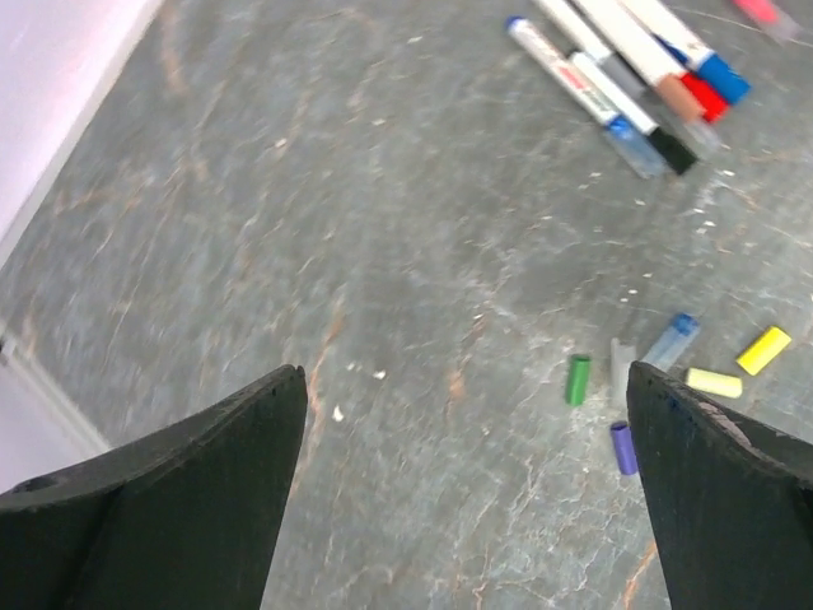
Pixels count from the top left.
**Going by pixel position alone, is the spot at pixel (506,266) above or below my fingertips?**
Above

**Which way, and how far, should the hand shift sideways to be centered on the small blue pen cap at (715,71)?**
Right 14.3cm

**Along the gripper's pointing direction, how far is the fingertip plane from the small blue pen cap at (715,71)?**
22.1cm

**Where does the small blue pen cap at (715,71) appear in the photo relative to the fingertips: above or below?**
Above

